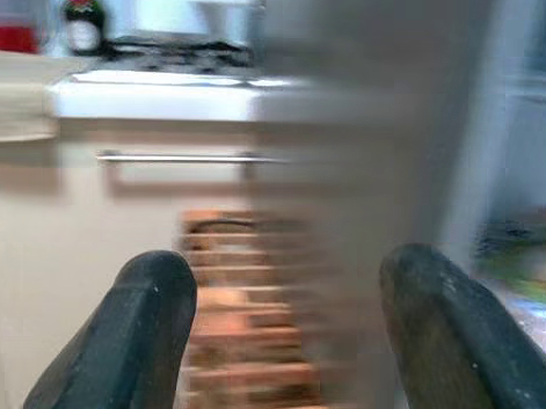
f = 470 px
Depth estimate for the spot at (125, 278), please. Measure in cm. No need to be exact. Just the number.
8
Depth estimate for the spot at (475, 1), please. Measure in cm. No need to be exact. Just the number.
21
Depth estimate for the spot at (274, 367), please. Measure in cm. No need to be exact. Just the number.
39
Depth estimate for the spot at (275, 355), please. Measure in cm. No need to be exact. Just the number.
42
Depth estimate for the spot at (241, 189), please. Measure in cm. No need to be exact. Just the number.
68
Depth estimate for the spot at (436, 320), please. Measure in cm. No need to be exact. Just the number.
8
Where along the depth axis is the spot at (29, 219), counting from the camera in cm? No need to be exact. Just the number.
63
How far is it from the spot at (29, 219) over to the spot at (241, 189) in cm? No need to be exact. Just the number.
30
